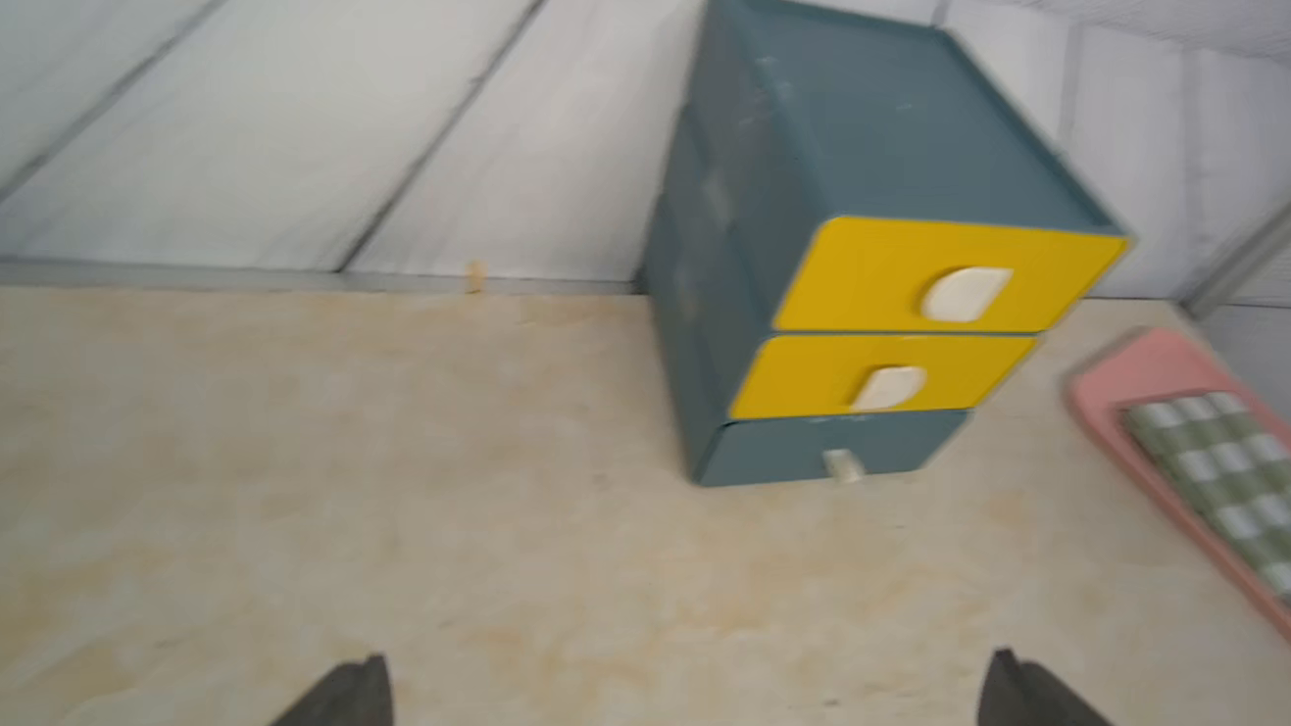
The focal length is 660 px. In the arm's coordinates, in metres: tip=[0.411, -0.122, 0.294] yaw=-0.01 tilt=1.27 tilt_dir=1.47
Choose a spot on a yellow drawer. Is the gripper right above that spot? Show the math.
Yellow drawer: at (812, 372)
Going straight down, the gripper lands: below the image
Error right in the image ≈ 0.130 m
Error up in the image ≈ 0.201 m
Image right, in the arm's axes = (cos(yaw), sin(yaw)) = (cos(-0.01), sin(-0.01)) = (1.000, -0.010)
Image up, in the arm's axes = (-sin(yaw), cos(yaw)) = (0.010, 1.000)
Move = error right × image right + error up × image up = 0.130 × (1.000, -0.010) + 0.201 × (0.010, 1.000) = (0.132, 0.200) m
Target = tip + move = (0.411, -0.122) + (0.132, 0.200) = (0.543, 0.078) m
Distance to move = √(0.132² + 0.200²) = 0.240 m
Lined up (within 0.02 m)? 0.240 ≥ 0.02, so no
